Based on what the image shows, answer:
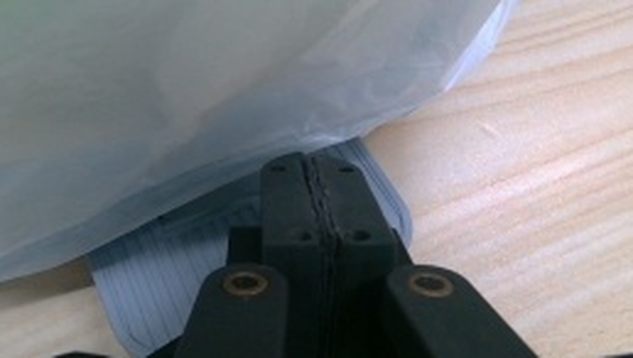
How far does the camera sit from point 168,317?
3.75 inches

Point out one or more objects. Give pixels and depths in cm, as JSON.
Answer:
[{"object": "ribbed grey pedal", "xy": [150, 283], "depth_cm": 9.9}]

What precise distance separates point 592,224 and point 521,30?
2.94 inches

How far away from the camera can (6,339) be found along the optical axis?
0.354ft

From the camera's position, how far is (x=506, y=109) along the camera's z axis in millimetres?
160

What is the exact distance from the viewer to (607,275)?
0.427 ft

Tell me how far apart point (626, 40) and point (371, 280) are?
0.153m

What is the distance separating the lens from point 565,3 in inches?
7.61

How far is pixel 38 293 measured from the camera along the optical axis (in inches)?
4.51

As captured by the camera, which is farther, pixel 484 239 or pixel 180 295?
pixel 484 239

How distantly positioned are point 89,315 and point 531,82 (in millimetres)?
140

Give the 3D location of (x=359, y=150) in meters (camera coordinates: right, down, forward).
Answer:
(0.010, -0.007, 0.137)

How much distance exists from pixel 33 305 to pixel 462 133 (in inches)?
4.66

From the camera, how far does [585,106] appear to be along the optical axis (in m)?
0.163

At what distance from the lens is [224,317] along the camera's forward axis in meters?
0.061

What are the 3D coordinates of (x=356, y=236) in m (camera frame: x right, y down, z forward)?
(0.006, 0.008, 0.080)

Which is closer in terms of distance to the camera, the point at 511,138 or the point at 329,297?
the point at 329,297

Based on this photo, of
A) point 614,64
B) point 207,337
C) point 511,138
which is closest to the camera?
point 207,337
